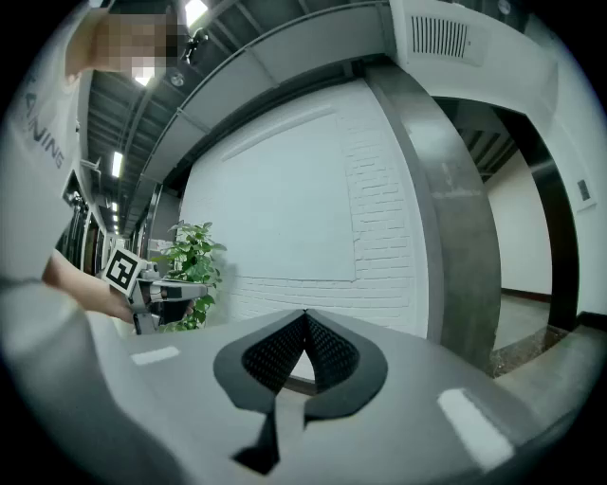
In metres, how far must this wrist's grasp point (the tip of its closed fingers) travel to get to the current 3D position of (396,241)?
0.912

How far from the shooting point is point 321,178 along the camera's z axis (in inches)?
42.57

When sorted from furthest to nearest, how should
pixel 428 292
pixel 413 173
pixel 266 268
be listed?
pixel 266 268 > pixel 413 173 > pixel 428 292

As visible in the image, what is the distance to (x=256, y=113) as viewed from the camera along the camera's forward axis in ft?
5.464

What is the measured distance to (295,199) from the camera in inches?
45.35

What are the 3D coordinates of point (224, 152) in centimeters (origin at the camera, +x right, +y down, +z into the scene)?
(-125.2, -136.7, 184.0)

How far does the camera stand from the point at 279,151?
4.357 ft

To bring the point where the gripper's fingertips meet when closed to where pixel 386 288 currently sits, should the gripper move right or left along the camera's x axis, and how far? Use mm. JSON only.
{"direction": "right", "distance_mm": 511}

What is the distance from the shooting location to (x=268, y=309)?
3.684 ft

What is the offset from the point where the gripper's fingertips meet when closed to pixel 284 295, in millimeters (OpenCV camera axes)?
(-159, 374, 975)

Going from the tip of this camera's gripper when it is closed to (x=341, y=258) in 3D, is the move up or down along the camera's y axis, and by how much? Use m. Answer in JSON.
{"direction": "down", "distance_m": 0.062}

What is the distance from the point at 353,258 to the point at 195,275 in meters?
1.119

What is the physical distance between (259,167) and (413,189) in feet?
4.695

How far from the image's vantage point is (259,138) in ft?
4.788

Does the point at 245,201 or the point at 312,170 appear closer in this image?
the point at 312,170

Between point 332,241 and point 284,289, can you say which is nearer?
point 332,241

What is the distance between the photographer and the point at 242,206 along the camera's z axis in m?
1.417

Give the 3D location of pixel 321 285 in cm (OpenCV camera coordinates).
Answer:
(11.1, 31.2, 97.2)

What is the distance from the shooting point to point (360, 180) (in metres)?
0.950

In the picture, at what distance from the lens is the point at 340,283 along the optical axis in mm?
920

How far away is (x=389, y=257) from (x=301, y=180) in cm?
89.7

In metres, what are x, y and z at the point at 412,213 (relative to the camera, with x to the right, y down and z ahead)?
(0.678, -0.174, 0.778)

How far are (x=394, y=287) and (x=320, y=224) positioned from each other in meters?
0.649

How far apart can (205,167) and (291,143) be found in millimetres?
1821

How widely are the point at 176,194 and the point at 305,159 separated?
3.101m

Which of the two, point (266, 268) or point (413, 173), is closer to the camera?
point (413, 173)

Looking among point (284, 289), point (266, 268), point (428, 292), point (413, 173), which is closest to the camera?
point (428, 292)
